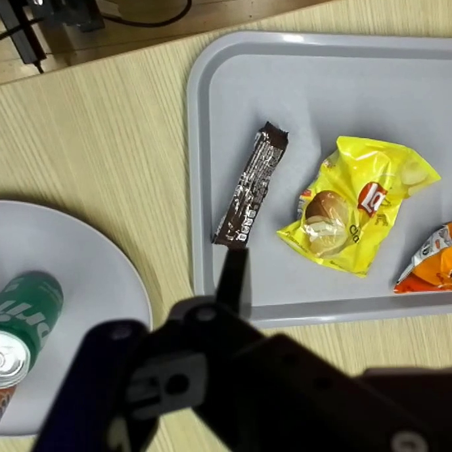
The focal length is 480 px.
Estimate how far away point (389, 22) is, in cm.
46.3
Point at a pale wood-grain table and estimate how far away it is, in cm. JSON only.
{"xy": [82, 136], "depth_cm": 44.4}
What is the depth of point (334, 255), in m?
0.480
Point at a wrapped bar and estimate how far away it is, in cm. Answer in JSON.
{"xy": [252, 186], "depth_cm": 45.8}
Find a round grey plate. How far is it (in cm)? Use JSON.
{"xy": [92, 287], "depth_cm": 48.7}
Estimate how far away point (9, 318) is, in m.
0.391
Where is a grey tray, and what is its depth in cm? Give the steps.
Position in the image: (423, 97)
Endpoints: (377, 318), (387, 37)
Apparent size = sqrt((387 - 377)^2 + (318 - 37)^2) = 281 px
Actual size: about 30.3 cm
Distance from the camera = focal length * actual size / apparent size = 480 * 30.3 / 281 = 51.8 cm
